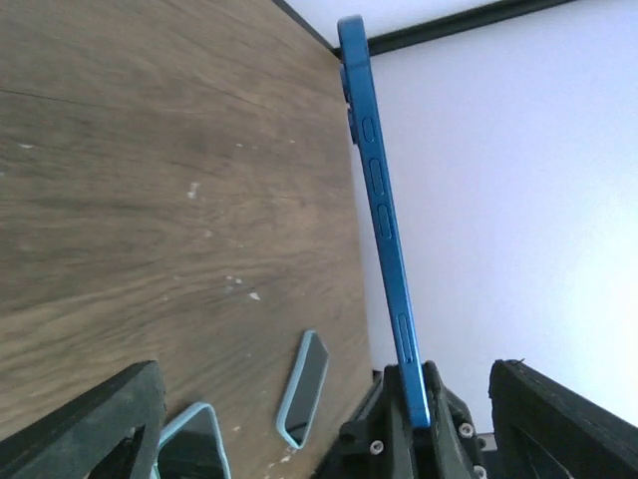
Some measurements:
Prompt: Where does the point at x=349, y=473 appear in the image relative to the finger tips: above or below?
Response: below

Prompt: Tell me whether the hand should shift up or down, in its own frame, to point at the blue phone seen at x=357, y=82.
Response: up

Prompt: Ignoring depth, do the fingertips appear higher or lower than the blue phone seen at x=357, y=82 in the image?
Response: lower

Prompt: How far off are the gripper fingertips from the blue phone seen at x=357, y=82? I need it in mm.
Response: roughly 84 mm

